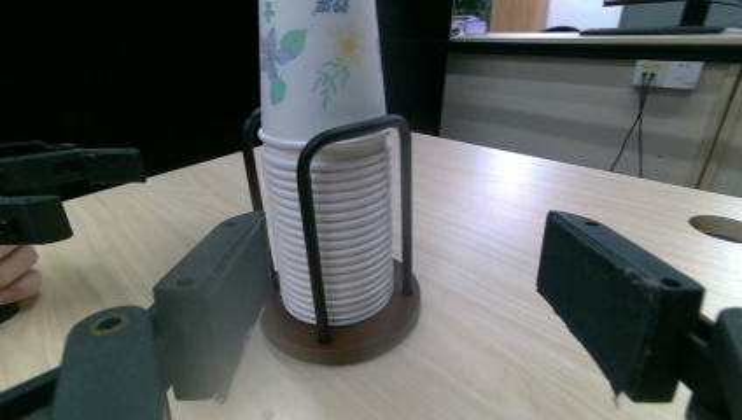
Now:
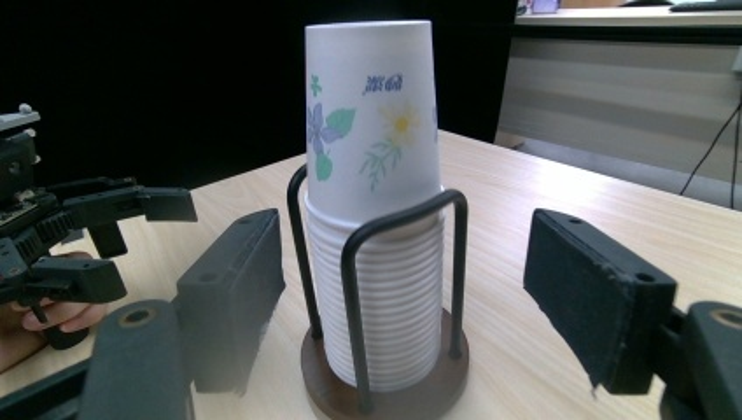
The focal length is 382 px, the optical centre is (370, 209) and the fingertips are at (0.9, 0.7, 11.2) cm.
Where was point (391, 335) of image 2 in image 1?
[345, 261]
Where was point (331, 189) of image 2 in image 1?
[285, 111]
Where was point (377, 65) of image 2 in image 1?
out of view
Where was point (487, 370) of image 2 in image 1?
[437, 305]
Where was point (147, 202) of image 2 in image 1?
[91, 162]
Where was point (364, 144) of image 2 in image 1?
[316, 63]
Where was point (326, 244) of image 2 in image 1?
[281, 169]
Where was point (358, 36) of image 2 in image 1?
out of view
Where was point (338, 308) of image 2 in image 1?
[295, 238]
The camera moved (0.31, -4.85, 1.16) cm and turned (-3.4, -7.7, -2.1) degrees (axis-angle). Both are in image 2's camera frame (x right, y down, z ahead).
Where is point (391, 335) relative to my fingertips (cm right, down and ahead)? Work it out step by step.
Same point in image 1: (345, 261)
Lens distortion: small
With the camera's turn undone = (345, 261) rotated by (3.4, 7.7, 2.1) degrees = (395, 238)
Parallax in y = 238 - 335 = -97 px
Pixels from centre = 238 - 209 = 29 px
Depth = (focal length * move down - pixels from centre * move ahead) / parallax = (382 * (-4.85) - 29 * 1.16) / (-97) = (-1852.7 - 33.64) / (-97) = -1886.34 / (-97) = 19.4 cm
Right of the camera = (x - centre x) * depth / focal length = (391 - 370) * 19.4 / 382 = 1.1 cm
Down from the camera = (y - centre y) * depth / focal length = (335 - 209) * 19.4 / 382 = 6.4 cm
Offset = (right, down, depth) - fingertips = (1.1, 6.4, 19.4) - (0.9, 0.7, 11.2) = (0.2, 5.7, 8.2) cm
Would the fingertips close on that exact spot? no
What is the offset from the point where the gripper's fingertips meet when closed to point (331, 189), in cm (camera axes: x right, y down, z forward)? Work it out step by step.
Same point in image 1: (285, 111)
Lens distortion: small
With the camera's turn undone = (285, 111) rotated by (3.4, 7.7, 2.1) degrees = (341, 87)
Parallax in y = 87 - 189 = -102 px
Pixels from centre = 87 - 209 = -122 px
Depth = (focal length * move down - pixels from centre * move ahead) / parallax = (382 * (-4.85) - (-122) * 1.16) / (-102) = (-1852.7 - (-141.52)) / (-102) = -1711.18 / (-102) = 16.8 cm
Right of the camera = (x - centre x) * depth / focal length = (331 - 370) * 16.8 / 382 = -1.7 cm
Down from the camera = (y - centre y) * depth / focal length = (189 - 209) * 16.8 / 382 = -0.9 cm
Offset = (right, down, depth) - fingertips = (-1.7, -0.9, 16.8) - (0.9, 0.7, 11.2) = (-2.6, -1.6, 5.6) cm
Would the fingertips close on that exact spot? no
